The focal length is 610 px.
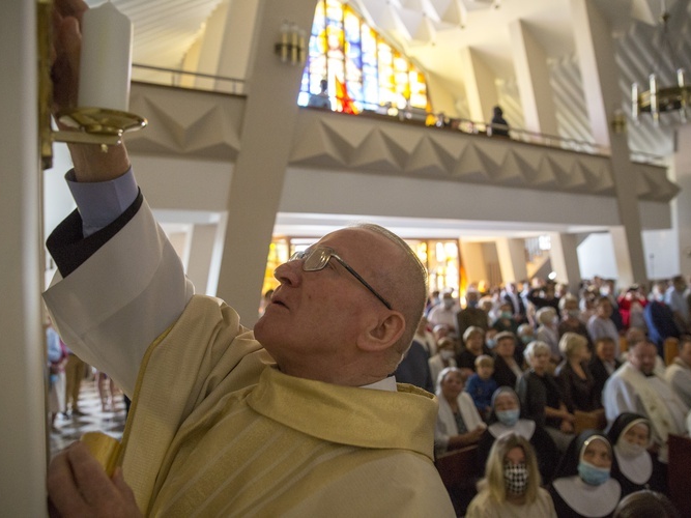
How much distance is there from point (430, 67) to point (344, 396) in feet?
64.0

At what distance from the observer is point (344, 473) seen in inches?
47.9

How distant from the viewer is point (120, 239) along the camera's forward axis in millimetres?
1281

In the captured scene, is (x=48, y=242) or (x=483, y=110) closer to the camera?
(x=48, y=242)

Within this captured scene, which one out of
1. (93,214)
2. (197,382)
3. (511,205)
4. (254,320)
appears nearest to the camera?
(93,214)

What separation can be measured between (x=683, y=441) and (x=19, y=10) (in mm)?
4290

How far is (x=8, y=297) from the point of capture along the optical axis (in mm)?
730

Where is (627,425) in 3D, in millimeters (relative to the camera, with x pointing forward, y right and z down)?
(4034, 1862, 1099)

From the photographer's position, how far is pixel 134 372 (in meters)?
1.49

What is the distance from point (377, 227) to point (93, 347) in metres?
0.74

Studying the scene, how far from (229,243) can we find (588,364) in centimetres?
425

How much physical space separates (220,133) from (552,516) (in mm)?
5605

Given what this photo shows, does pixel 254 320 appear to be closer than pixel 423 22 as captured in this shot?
Yes

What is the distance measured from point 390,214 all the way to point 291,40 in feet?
9.62

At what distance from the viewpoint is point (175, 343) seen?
4.71ft

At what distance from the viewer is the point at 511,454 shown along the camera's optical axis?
10.3ft

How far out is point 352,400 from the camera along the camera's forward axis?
4.35 ft

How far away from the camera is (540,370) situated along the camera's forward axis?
5264mm

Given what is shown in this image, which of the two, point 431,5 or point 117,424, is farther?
point 431,5

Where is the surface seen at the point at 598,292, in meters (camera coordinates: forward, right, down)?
(12.00, 4.97, 0.66)

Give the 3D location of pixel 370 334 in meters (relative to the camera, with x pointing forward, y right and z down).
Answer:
(1.47, 0.06, 0.18)

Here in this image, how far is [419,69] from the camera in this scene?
19.9 meters

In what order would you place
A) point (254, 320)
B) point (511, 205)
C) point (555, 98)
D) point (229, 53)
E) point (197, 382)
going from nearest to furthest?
point (197, 382) → point (254, 320) → point (229, 53) → point (511, 205) → point (555, 98)
